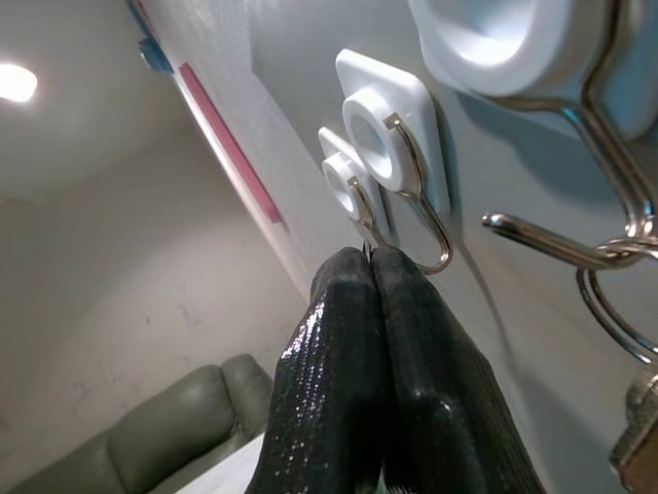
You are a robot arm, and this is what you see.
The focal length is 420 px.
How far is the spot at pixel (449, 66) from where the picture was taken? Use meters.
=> 0.067 meters.
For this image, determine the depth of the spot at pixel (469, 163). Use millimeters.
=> 94 millimeters.
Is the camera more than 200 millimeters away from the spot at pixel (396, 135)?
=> No.
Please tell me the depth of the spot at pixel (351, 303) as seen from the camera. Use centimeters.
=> 6.8 centimeters.
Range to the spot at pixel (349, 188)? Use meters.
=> 0.166 meters.
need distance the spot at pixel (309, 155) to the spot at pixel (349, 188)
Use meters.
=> 0.076 meters.
